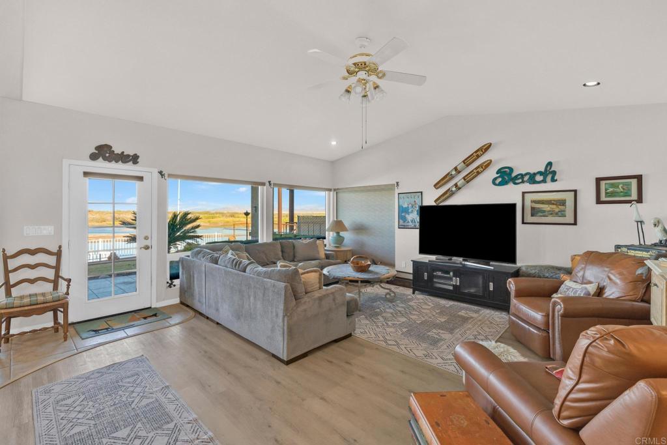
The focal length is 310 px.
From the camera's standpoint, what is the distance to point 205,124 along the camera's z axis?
460 cm

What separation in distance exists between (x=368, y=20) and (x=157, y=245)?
4022 millimetres

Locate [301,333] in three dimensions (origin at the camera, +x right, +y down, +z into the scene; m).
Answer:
(-0.30, 1.04, 2.89)

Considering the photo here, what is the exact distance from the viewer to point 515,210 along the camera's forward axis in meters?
4.45

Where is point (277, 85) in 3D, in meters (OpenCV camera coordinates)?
(-0.69, -1.69, 3.80)

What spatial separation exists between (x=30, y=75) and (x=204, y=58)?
5.50ft

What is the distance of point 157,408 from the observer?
2.22 metres

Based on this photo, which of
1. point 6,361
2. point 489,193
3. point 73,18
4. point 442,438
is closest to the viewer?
point 442,438

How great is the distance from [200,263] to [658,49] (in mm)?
5024

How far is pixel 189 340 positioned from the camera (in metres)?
3.35

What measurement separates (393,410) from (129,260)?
13.0 feet

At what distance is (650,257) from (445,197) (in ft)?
8.92

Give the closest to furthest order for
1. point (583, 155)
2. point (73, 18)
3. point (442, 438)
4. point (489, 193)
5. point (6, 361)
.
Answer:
point (442, 438), point (73, 18), point (6, 361), point (583, 155), point (489, 193)

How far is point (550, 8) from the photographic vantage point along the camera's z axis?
6.97 ft

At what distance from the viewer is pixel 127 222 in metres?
4.27

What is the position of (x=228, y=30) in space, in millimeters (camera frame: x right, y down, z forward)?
(-932, -1707, 2750)

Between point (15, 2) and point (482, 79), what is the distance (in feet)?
13.3

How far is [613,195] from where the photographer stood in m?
3.93

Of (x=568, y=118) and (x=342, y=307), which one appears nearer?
(x=342, y=307)

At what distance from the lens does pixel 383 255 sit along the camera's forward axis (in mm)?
6582

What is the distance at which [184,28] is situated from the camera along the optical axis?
2.66 metres

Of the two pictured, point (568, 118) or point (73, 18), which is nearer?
point (73, 18)
